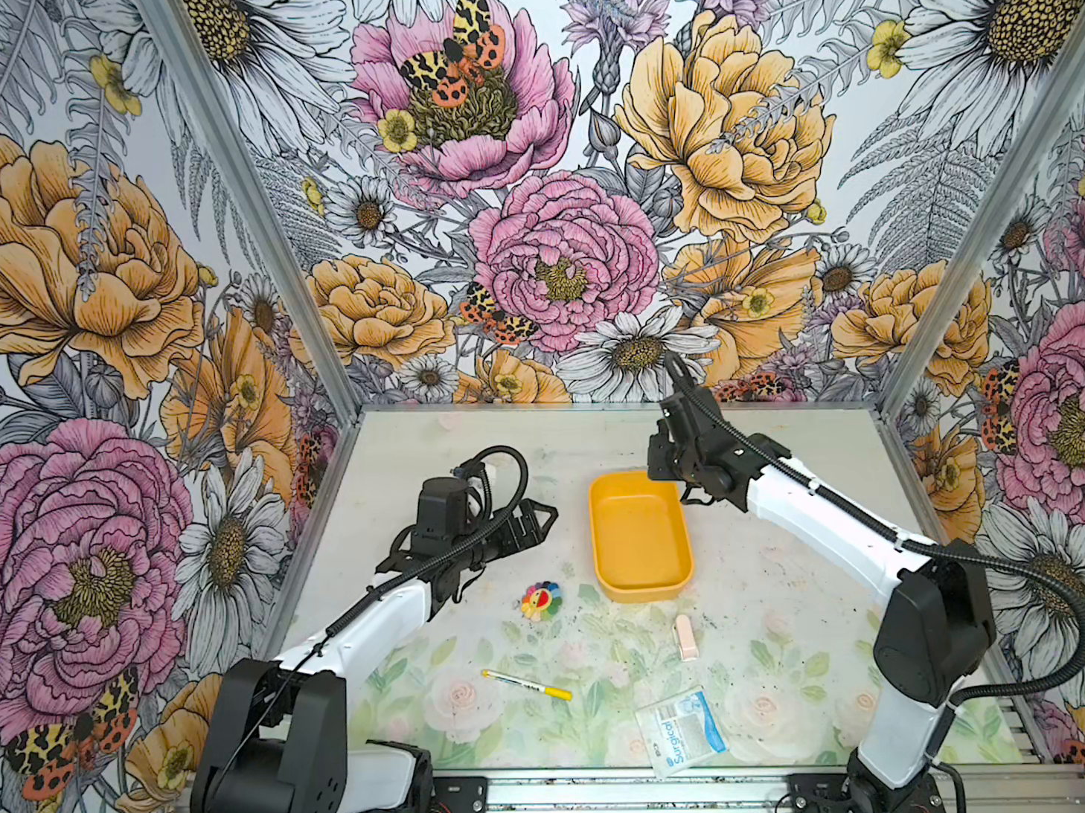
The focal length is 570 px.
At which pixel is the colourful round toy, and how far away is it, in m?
(541, 602), 0.929 m
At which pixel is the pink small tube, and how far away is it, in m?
(685, 637), 0.881 m
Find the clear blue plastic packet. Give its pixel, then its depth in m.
(679, 730), 0.812 m
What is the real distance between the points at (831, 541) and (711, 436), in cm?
18.8
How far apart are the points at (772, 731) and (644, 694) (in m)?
0.19
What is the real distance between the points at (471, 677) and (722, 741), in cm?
38.3
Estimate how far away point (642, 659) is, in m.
0.89
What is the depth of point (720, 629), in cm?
91.8
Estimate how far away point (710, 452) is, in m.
0.67
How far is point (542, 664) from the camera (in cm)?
88.3
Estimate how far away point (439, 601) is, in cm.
65.4
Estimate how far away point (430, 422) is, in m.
1.23
